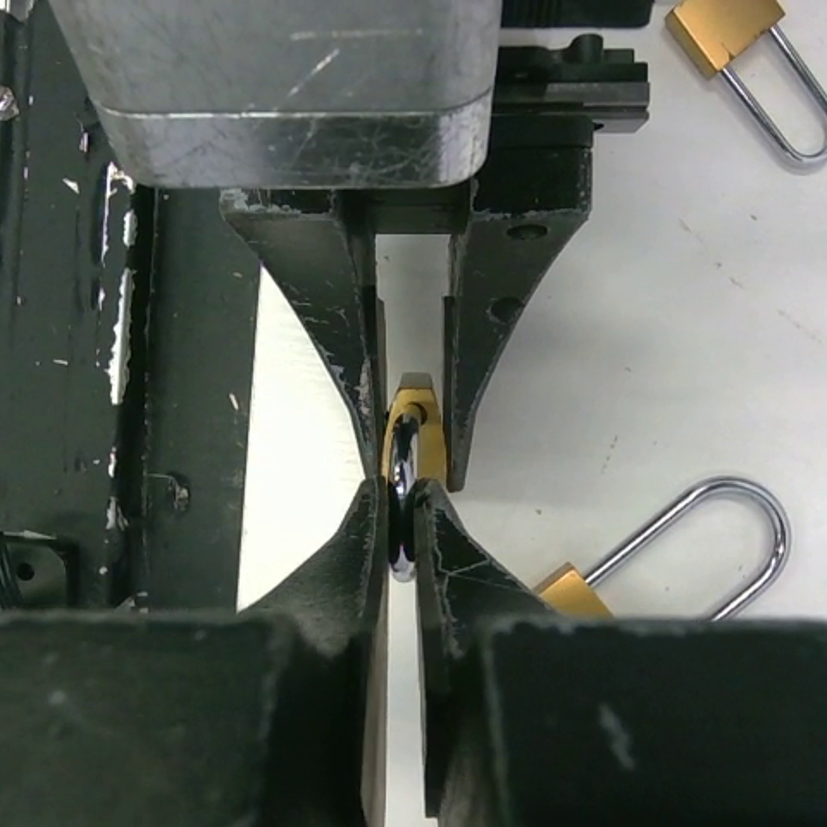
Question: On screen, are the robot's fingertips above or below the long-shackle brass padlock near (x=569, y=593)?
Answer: above

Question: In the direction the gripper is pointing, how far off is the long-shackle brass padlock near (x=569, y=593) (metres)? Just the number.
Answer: 0.017

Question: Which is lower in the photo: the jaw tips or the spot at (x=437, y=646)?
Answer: the spot at (x=437, y=646)

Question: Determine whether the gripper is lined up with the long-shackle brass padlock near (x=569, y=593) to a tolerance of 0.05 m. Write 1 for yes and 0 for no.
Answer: 0

